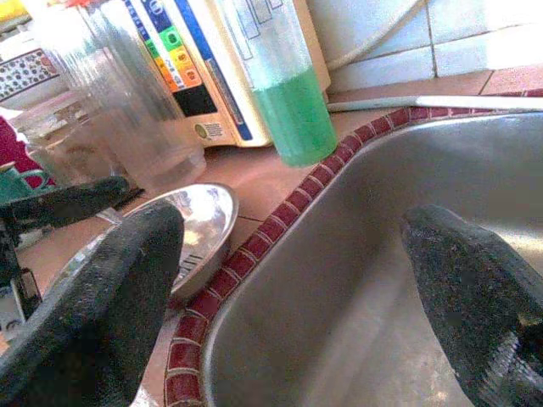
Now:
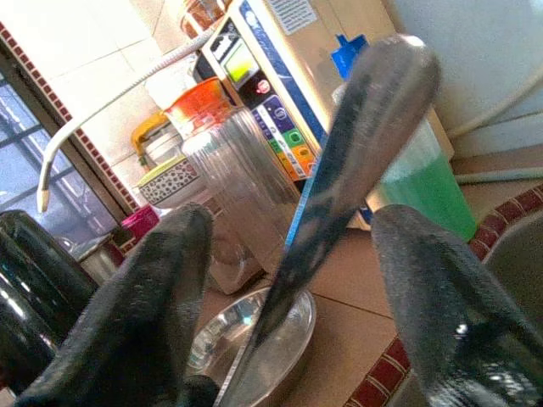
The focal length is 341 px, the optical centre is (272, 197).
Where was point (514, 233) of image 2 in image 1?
[367, 152]
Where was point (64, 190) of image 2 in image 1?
out of view
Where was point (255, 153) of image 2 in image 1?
[130, 56]
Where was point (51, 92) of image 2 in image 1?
out of view
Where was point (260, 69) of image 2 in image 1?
out of view
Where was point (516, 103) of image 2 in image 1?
[384, 40]
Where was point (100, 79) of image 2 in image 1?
out of view
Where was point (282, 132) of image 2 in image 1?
[159, 31]
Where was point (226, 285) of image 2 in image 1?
hidden
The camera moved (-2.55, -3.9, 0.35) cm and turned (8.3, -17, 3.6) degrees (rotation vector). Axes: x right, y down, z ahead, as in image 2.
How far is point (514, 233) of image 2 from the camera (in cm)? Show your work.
In image 1: (367, 152)
Lens distortion: small
With the camera's turn undone = (367, 152) rotated by (-8.3, 17, -3.6) degrees = (486, 189)
Disparity in y = 189 - 233 = -44 px
Pixels from centre = 189 - 197 = -8 px
Depth = (focal length * move down - pixels from centre * move ahead) / disparity = (341 * (-3.9) - (-8) * 0.35) / (-44) = (-1329.9 - (-2.8)) / (-44) = -1327.1 / (-44) = 30.2 cm
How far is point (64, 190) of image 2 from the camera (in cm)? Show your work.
In image 1: out of view, so can't triangulate
Depth by eye ~ 92.5 cm
